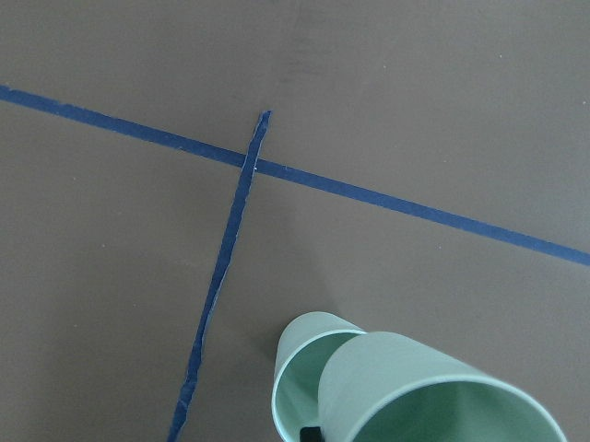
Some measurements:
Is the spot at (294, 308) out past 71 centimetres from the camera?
No

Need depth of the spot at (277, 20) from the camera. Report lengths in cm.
30.0

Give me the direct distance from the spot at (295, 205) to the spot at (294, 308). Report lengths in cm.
7.5

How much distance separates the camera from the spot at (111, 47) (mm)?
289

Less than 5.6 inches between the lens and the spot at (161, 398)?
No

